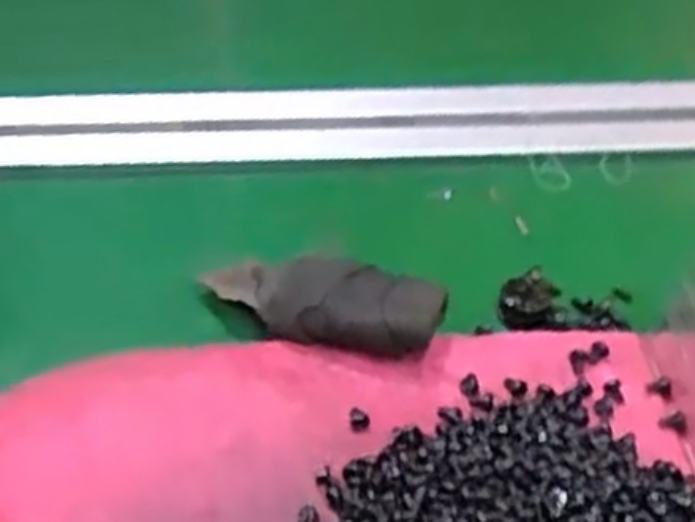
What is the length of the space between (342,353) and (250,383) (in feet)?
0.088

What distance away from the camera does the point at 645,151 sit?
399 mm

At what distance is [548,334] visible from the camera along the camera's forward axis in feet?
1.063

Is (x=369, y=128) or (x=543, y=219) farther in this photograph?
(x=369, y=128)

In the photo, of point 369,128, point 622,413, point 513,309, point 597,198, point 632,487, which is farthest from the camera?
point 369,128

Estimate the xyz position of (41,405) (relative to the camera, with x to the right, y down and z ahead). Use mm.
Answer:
(-81, 39, 298)

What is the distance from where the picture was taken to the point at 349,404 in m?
0.303

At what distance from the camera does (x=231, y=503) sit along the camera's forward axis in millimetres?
279

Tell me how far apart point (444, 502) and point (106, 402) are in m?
0.093

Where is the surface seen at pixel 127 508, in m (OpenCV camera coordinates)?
(-0.054, 0.061, 0.278)

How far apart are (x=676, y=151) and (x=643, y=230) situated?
53 mm

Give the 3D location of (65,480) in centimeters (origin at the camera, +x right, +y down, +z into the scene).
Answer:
(-7.1, 5.5, 28.3)

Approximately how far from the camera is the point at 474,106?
1.378ft

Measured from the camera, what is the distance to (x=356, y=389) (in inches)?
12.12

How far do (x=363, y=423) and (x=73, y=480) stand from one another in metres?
0.076

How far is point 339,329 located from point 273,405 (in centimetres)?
2.7

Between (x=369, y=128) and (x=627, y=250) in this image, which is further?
(x=369, y=128)

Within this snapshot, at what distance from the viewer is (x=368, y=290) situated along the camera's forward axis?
1.025ft

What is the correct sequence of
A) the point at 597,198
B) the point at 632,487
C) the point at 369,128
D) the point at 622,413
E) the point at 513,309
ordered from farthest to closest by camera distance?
1. the point at 369,128
2. the point at 597,198
3. the point at 513,309
4. the point at 622,413
5. the point at 632,487

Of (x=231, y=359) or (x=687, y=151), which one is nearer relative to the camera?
(x=231, y=359)

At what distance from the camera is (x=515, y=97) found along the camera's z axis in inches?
16.71

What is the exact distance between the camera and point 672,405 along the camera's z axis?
308mm

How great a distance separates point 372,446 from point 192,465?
1.83 inches
